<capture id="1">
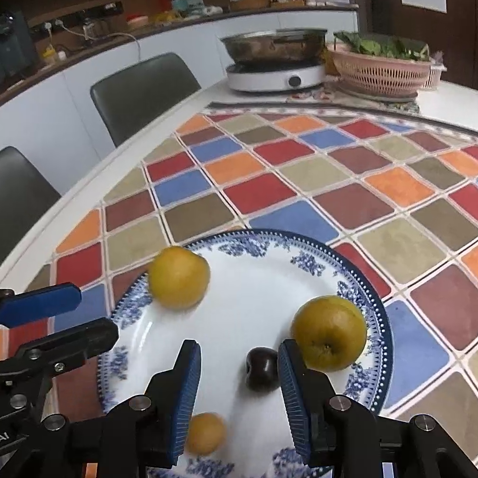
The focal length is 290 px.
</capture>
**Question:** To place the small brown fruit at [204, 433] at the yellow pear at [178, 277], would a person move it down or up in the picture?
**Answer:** up

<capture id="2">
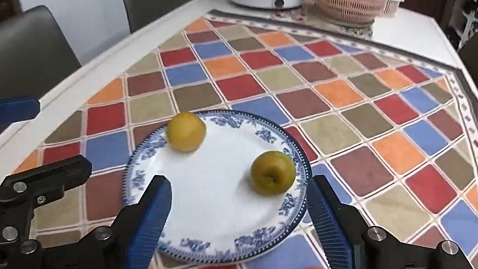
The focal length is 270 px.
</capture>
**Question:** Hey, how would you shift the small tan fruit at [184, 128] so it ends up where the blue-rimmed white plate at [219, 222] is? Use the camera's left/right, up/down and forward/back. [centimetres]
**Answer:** right by 4.2, down by 9.3 and back by 5.2

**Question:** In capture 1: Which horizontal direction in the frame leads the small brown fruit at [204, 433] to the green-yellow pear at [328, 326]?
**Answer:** right

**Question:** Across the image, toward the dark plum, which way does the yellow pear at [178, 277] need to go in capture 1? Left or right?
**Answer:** right

